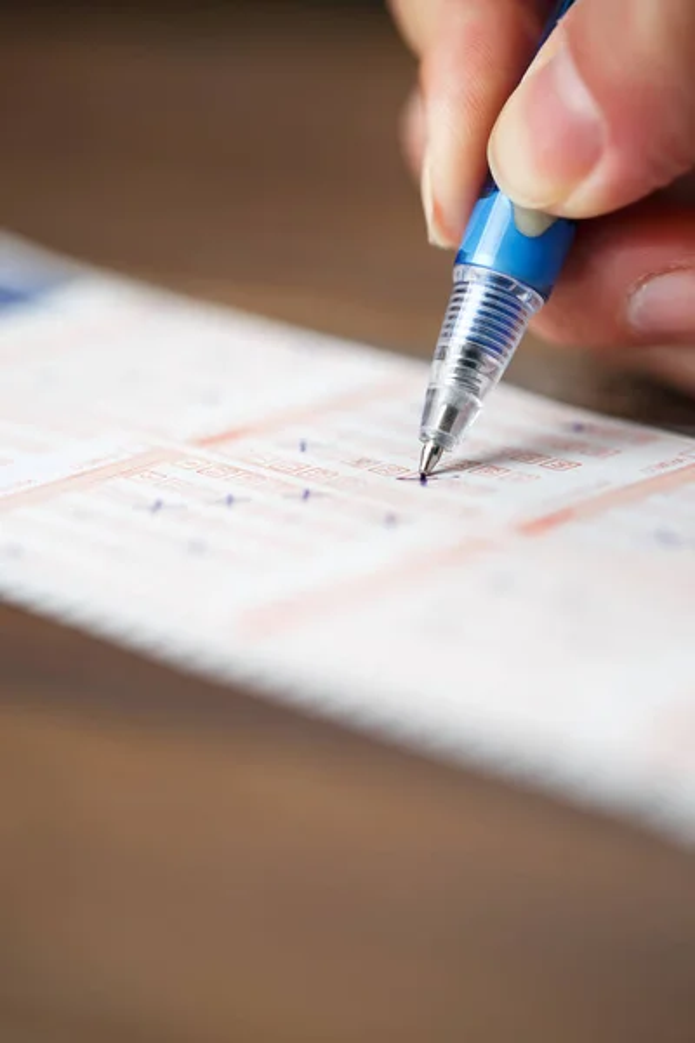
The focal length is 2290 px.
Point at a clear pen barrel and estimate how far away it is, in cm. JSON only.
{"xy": [473, 348], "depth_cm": 25.2}
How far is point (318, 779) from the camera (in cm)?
20.4
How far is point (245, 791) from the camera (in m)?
0.206
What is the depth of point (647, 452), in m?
0.250
